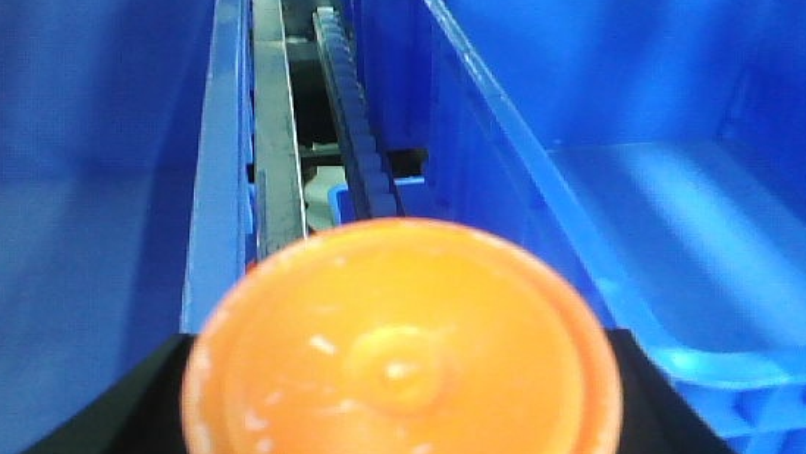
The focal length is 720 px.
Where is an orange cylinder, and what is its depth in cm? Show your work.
Pixel: (403, 388)
Edge pixels: (184, 387), (618, 387)
Apparent size = 618 - 184 = 434 px
Actual size ≈ 5.0 cm
Depth = focal length × actual size / apparent size = 720 × 5.0 / 434 = 8.3 cm
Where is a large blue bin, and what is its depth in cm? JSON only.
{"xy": [664, 134], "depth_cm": 67.2}
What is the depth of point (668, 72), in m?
0.637
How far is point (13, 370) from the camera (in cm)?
41.6
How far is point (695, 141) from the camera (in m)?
0.673
